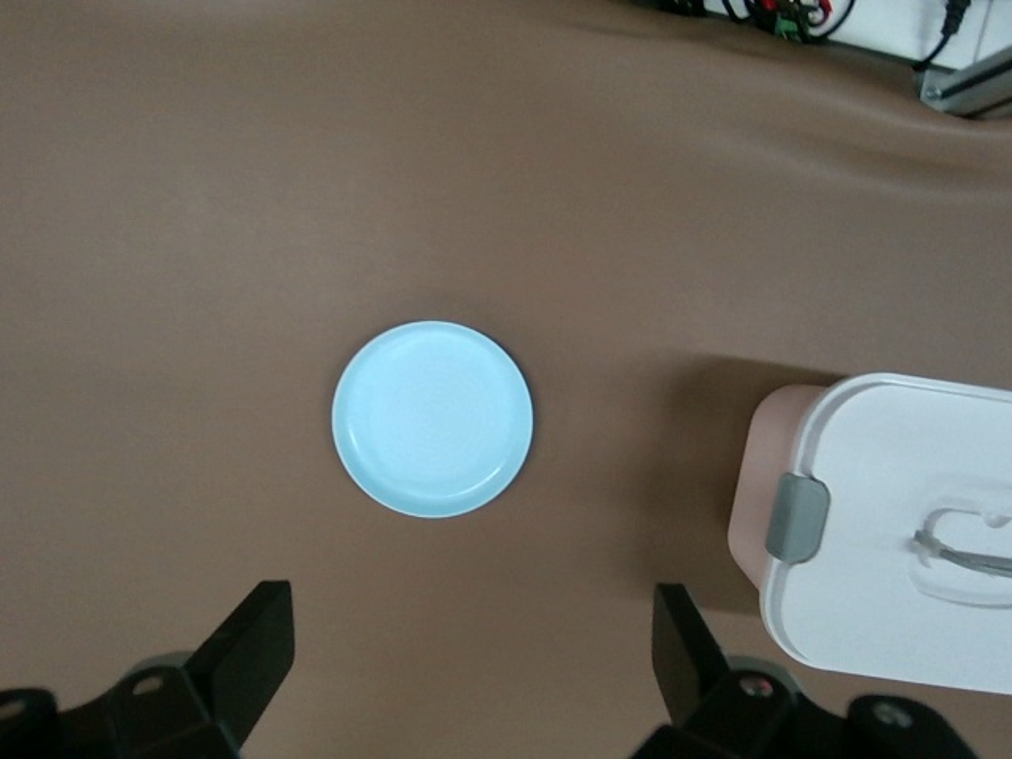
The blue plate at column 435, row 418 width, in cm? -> 18.9 centimetres
